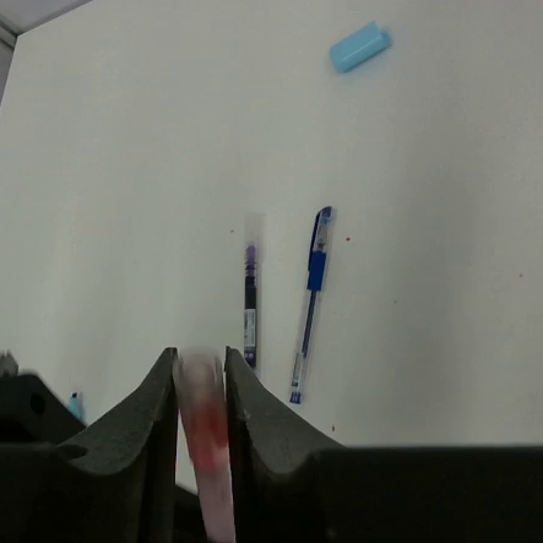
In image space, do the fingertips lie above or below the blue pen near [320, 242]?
In the frame, the fingertips are below the blue pen near [320, 242].
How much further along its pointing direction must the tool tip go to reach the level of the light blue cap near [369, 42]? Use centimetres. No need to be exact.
30 centimetres or so.
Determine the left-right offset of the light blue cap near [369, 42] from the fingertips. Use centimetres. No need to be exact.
Estimate: 13 centimetres right.
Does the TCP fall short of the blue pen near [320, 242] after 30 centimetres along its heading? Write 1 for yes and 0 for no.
0
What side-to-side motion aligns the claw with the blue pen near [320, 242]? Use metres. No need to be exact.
It comes to 0.09 metres right.
